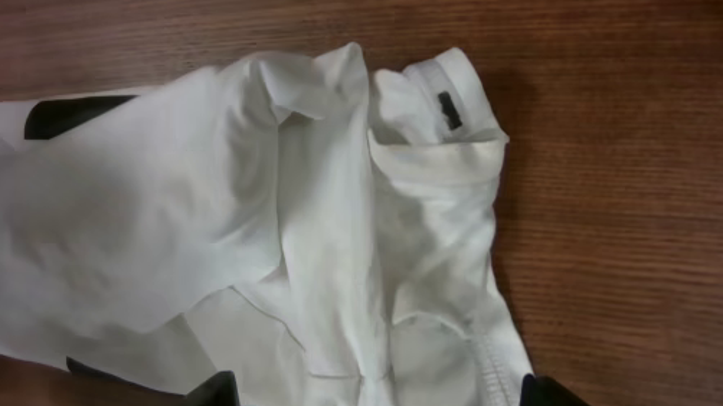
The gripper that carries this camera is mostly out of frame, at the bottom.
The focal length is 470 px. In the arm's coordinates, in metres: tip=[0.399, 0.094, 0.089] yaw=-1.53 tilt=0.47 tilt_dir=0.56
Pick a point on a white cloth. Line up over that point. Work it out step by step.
White cloth: pixel (242, 231)
Going straight down, the gripper lands at: (445, 312)
Offset right in the image: about -0.073 m
Offset up in the image: about 0.030 m
Image right, in the arm's axes = (cos(yaw), sin(yaw)) = (cos(-1.53), sin(-1.53)) = (0.041, -0.999)
Image up, in the arm's axes = (-sin(yaw), cos(yaw)) = (0.999, 0.041)
Move = offset right * image right + offset up * image up = -0.073 * (0.041, -0.999) + 0.030 * (0.999, 0.041) = (0.027, 0.074) m
Goal = tip + move = (0.399, 0.094) + (0.027, 0.074) = (0.426, 0.168) m
Distance to move = sqrt(0.027^2 + 0.074^2) = 0.079 m
Already lined up (within 0.02 m)? 0.079 >= 0.02, so no
